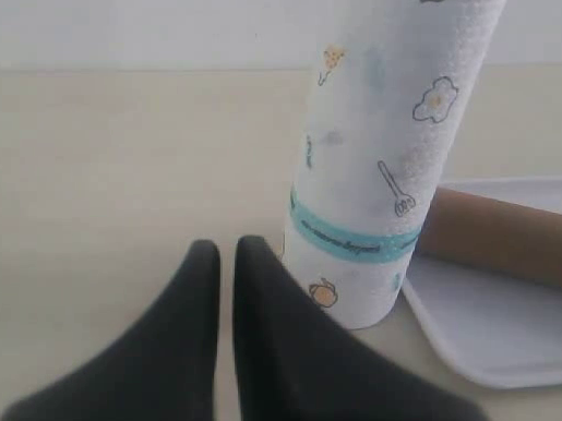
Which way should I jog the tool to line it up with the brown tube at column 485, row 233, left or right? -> right
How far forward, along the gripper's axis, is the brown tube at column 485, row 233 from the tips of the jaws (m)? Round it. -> approximately 0.23 m
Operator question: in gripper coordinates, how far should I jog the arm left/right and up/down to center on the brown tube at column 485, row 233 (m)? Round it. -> right by 0.18 m, then down by 0.11 m
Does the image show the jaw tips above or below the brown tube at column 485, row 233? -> below
